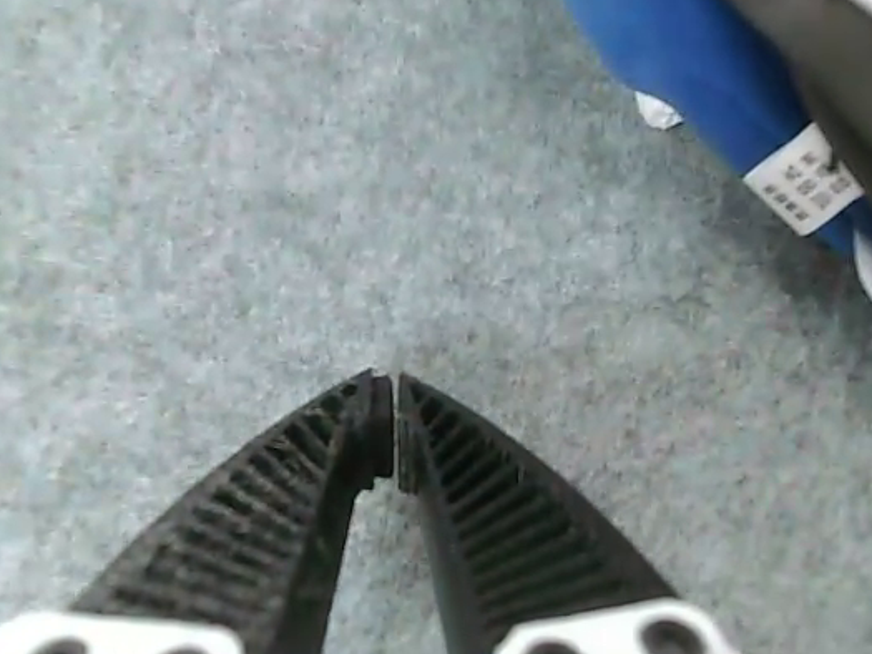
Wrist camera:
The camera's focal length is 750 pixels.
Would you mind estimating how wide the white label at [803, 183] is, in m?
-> 0.012 meters
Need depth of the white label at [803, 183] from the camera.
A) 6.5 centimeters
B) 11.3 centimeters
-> B) 11.3 centimeters
